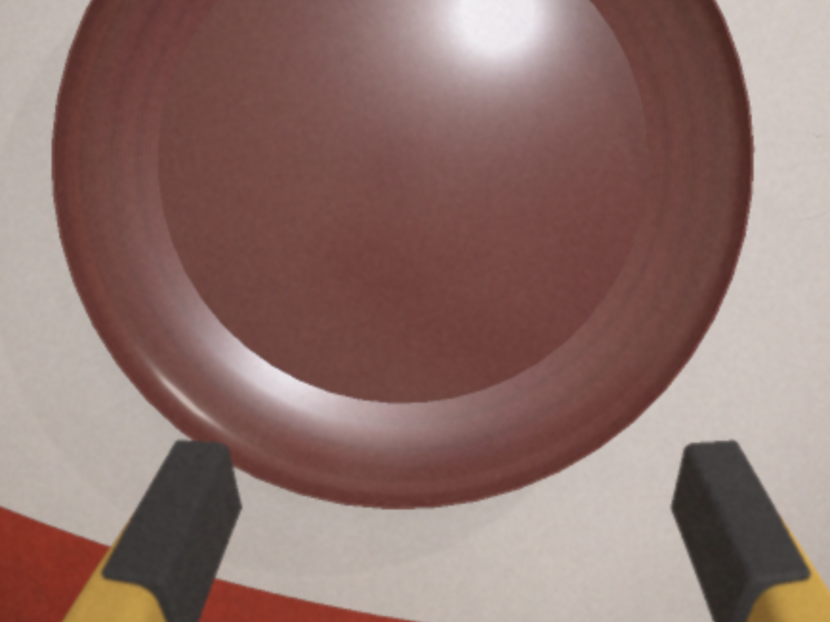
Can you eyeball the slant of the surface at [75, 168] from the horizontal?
50 degrees.
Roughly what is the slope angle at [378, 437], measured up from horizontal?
28 degrees.
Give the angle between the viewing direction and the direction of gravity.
13 degrees.
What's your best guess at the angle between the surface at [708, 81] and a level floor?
40 degrees.
